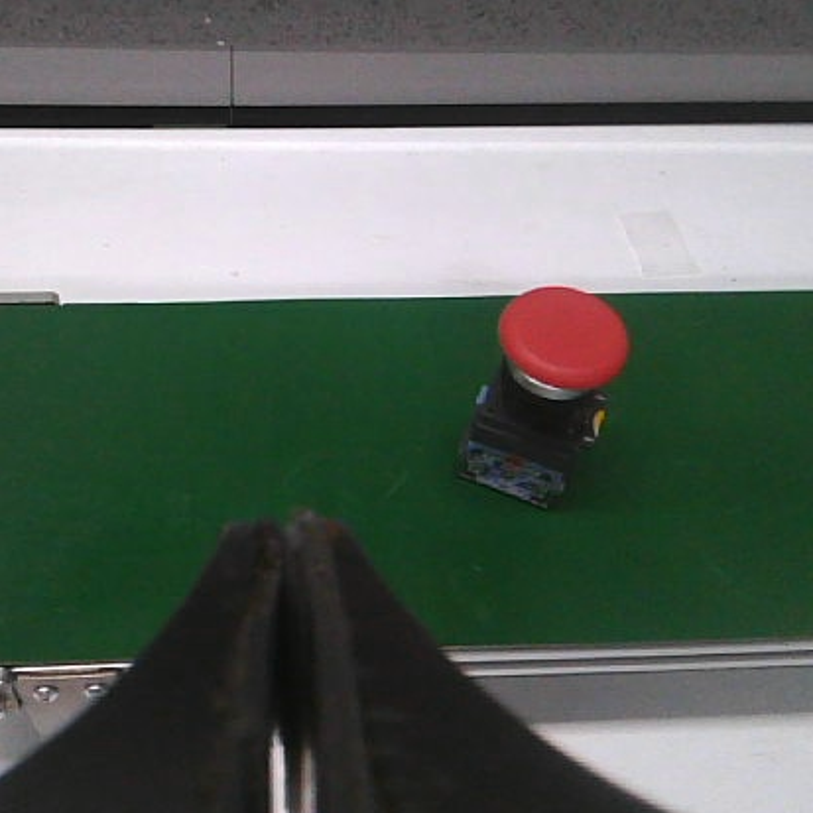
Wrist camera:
the red button, width
No need to be exact.
Answer:
38 mm
Roughly how far is the green conveyor belt at pixel (36, 467) from the red button at pixel (562, 333) in the actual scene? No need to be exact.
Answer:
183 mm
